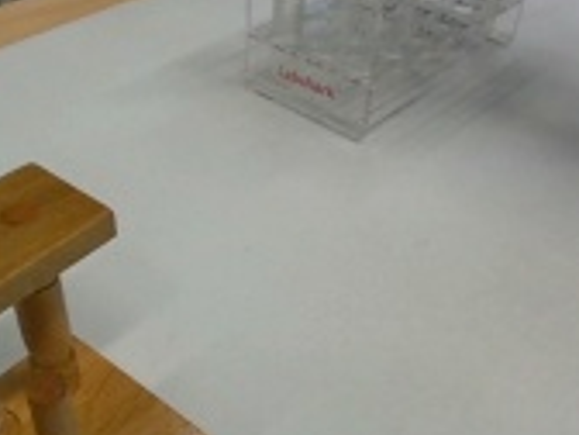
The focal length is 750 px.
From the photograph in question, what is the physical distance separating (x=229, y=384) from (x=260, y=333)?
0.03m

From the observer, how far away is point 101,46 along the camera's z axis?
45.0 cm

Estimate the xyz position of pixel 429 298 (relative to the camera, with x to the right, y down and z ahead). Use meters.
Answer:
(0.053, 0.032, 0.300)

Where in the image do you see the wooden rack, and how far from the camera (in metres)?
[43, 395], 0.163 metres

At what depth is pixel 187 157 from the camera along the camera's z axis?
0.36 meters

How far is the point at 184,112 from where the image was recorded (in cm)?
39.7

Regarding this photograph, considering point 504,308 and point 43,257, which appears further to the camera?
point 504,308

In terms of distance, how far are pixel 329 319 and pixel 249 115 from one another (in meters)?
0.15

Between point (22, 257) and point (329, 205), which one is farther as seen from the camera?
point (329, 205)

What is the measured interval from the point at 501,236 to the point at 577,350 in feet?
0.21

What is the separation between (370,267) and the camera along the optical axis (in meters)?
0.31

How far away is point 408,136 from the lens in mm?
391

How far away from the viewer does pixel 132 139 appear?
0.37 m

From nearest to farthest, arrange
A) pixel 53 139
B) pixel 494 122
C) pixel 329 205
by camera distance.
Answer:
pixel 329 205
pixel 53 139
pixel 494 122

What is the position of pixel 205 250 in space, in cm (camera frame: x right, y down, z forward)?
(-3.6, 1.4, 31.2)

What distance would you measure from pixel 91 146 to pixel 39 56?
0.10 metres

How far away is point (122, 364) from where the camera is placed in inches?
10.28

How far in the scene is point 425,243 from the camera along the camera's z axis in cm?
32.6
